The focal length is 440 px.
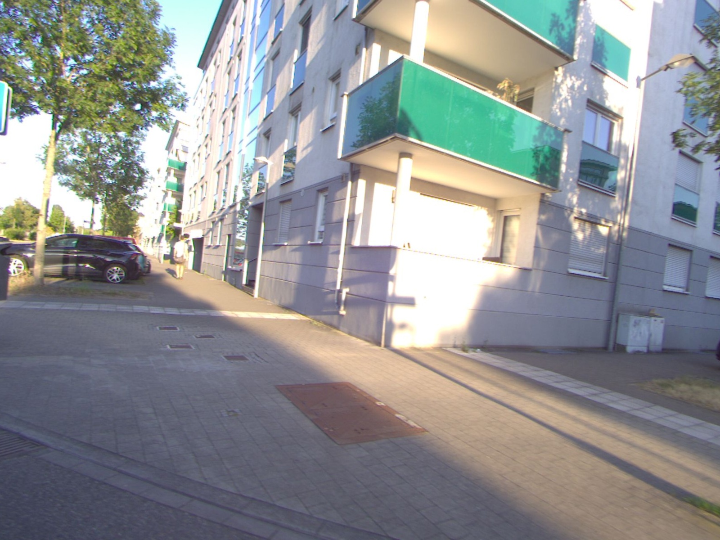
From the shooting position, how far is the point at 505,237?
1141 cm

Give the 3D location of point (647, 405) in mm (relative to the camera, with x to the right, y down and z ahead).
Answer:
(4049, 1830, 6047)

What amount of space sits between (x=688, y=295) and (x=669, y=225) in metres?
2.63

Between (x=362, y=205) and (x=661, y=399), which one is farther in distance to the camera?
(x=362, y=205)

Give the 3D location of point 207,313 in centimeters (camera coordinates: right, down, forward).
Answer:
(-347, 97, 1025)

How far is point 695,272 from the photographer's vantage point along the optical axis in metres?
14.2

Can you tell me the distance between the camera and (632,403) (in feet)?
19.9

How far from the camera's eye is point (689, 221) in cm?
1380

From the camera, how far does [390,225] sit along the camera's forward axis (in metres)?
9.88

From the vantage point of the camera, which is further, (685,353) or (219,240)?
(219,240)

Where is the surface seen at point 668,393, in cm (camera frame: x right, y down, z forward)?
(500, 193, 697)

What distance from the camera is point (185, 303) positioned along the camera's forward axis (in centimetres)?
1152

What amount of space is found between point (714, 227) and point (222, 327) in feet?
53.0

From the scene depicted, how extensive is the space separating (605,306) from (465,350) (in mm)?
5446

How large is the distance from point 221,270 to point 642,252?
59.3 feet

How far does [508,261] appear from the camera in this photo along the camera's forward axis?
11414 mm

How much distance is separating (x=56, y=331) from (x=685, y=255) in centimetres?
1682

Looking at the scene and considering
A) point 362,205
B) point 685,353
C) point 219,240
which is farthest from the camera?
point 219,240

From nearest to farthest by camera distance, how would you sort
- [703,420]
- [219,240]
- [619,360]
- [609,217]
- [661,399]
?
1. [703,420]
2. [661,399]
3. [619,360]
4. [609,217]
5. [219,240]

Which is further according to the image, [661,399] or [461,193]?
[461,193]

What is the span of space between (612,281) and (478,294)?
16.5ft

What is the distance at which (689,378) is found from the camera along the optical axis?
8.15 metres

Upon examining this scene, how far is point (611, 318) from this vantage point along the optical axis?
1176 centimetres
